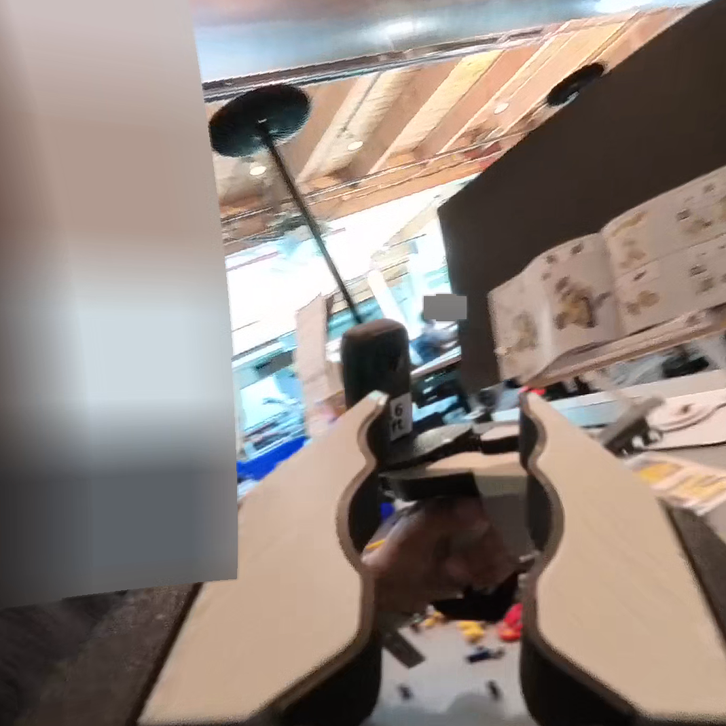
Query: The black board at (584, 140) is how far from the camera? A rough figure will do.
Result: Roughly 64 cm
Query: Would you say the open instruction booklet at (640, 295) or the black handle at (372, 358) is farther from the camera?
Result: The open instruction booklet
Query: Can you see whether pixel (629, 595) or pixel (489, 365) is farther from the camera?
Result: Pixel (489, 365)
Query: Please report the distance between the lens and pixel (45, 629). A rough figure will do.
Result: Roughly 28 cm
